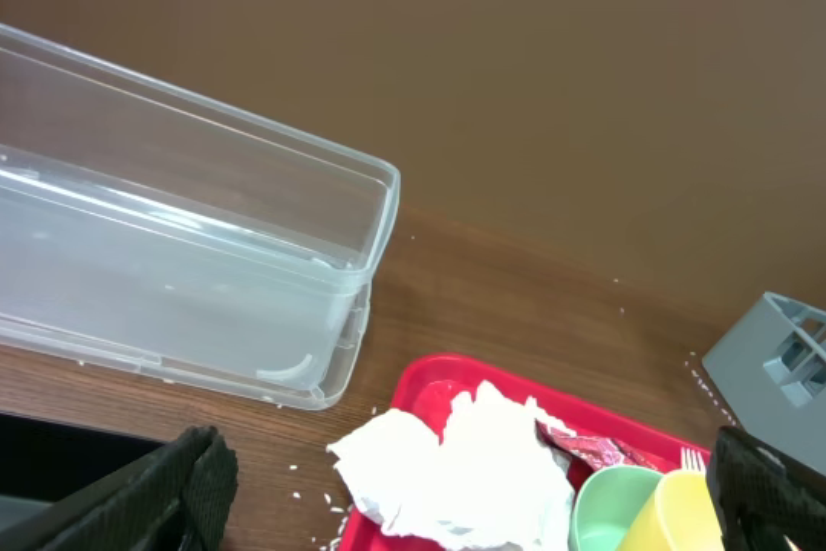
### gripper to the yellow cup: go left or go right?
Relative to the gripper, the yellow cup is on the right.

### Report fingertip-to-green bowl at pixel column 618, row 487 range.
Distance from the fingertips to the green bowl: 239 mm.

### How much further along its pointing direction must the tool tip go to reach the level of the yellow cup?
Ignoring sideways offset, the yellow cup is ahead of the fingertips along the gripper's pointing direction by 104 mm.

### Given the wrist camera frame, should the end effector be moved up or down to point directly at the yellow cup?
Judging by the wrist camera, the tool tip reaches alignment with the yellow cup by moving down.

